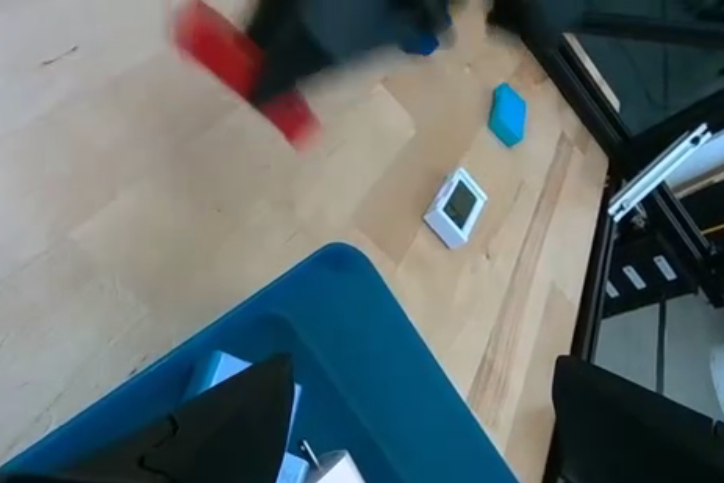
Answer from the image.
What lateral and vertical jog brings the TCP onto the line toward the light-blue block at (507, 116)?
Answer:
right 119 mm, up 44 mm
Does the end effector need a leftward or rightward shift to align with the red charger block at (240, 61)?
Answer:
left
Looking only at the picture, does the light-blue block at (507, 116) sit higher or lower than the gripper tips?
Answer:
higher
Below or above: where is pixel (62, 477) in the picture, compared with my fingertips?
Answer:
below
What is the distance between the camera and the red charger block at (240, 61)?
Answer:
184 mm
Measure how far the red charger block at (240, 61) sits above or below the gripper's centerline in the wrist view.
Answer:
up 70 mm
